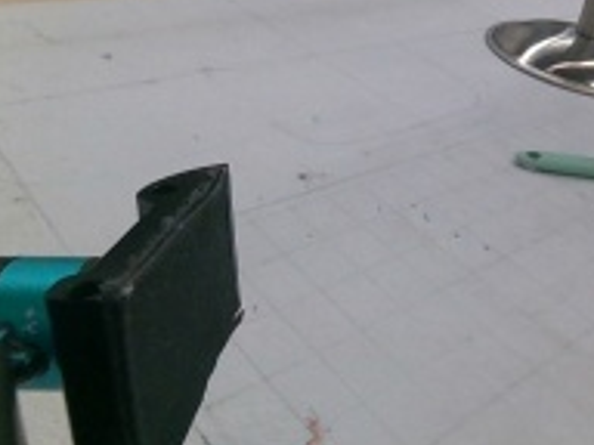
What's the depth to the spot at pixel x=159, y=295? In centimeters, please. Reply in plain English.
Answer: About 7.7 centimetres from the camera.
From where the camera stands, is the spot at pixel x=518, y=60 or the spot at pixel x=106, y=159 closer? Reply in plain English.
Answer: That's the spot at pixel x=106, y=159.
The spot at pixel x=211, y=109 — depth? In centimeters, please. Reply in plain English.
Answer: It's about 34.8 centimetres away.
